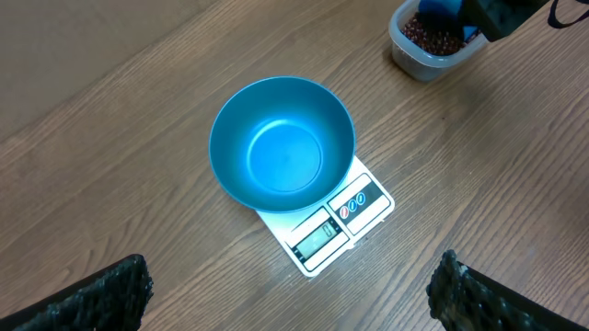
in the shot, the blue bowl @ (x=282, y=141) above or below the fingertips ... above
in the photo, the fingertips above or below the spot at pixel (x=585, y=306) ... above
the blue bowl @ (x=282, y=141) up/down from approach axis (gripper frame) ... down: 7.8 cm
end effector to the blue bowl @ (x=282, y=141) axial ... 31.5 cm
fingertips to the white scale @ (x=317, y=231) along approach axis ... 24.0 cm
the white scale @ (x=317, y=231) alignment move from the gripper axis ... right: 2.9 cm, down: 17.3 cm
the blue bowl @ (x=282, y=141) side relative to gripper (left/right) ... left
